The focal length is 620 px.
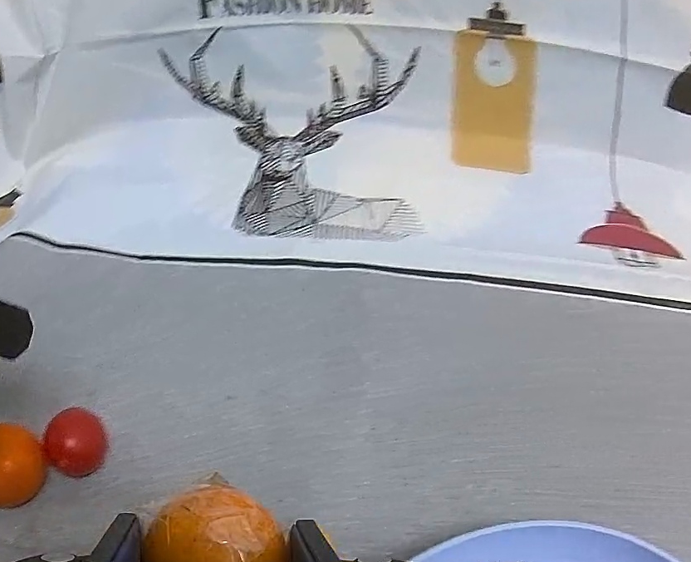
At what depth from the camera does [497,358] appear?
32.3 centimetres

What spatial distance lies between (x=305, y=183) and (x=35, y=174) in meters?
0.229

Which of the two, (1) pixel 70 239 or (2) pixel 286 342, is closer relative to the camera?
(2) pixel 286 342

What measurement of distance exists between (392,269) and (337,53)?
7.16 inches

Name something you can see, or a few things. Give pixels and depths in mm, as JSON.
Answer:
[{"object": "red tomato", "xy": [75, 441], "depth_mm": 252}]

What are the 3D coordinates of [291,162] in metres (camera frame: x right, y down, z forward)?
(-0.037, -0.088, 0.454)

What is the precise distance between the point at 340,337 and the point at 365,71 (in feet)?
0.731

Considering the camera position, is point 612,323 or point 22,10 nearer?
point 612,323

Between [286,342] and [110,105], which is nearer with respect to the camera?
[286,342]

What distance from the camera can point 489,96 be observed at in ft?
1.459

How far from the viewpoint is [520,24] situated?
41.7cm

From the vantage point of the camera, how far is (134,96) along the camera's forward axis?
464 millimetres

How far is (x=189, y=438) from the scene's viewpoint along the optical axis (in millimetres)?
279

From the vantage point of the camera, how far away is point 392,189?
434 millimetres

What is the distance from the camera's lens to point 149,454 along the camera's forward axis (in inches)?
10.68

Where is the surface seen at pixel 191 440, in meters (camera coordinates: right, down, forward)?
(-0.072, 0.075, 0.278)

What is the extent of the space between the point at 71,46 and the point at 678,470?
502mm

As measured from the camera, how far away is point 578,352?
0.328 metres
